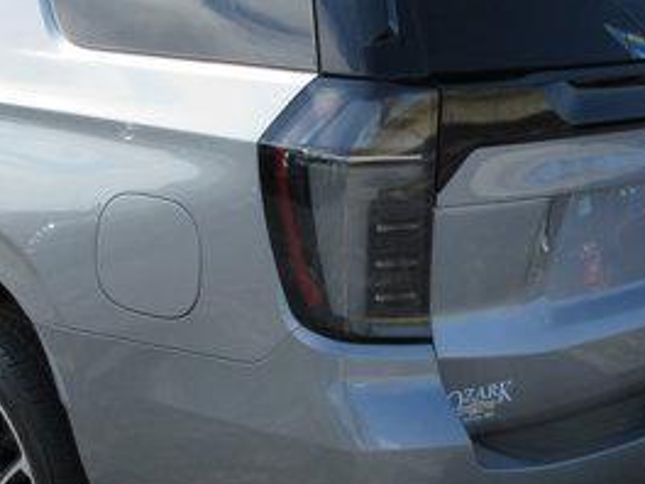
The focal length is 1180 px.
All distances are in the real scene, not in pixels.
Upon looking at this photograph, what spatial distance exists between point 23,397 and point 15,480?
0.29 meters

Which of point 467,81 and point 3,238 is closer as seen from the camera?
point 467,81

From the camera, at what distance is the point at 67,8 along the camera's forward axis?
2.45m

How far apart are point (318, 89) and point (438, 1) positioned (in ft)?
0.89

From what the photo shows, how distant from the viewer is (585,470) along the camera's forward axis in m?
2.17

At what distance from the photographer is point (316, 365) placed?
196cm

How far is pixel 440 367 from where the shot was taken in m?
2.00

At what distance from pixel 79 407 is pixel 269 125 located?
29.3 inches

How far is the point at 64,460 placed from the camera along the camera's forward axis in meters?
2.42

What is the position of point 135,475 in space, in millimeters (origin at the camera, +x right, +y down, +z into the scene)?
(-362, 451, 2269)

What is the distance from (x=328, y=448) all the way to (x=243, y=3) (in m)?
0.80

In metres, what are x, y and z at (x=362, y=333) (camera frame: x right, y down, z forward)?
(0.07, 0.15, 1.96)

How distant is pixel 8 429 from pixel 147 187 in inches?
31.9

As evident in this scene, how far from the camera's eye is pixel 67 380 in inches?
92.2

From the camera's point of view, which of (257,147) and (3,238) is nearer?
(257,147)

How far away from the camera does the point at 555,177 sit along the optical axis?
6.89 ft

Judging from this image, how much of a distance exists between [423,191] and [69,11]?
944 millimetres

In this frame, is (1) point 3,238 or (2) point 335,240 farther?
(1) point 3,238

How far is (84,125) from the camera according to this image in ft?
7.53

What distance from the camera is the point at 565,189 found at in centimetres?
212

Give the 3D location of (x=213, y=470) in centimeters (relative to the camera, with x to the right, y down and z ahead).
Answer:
(-20, 42, 215)
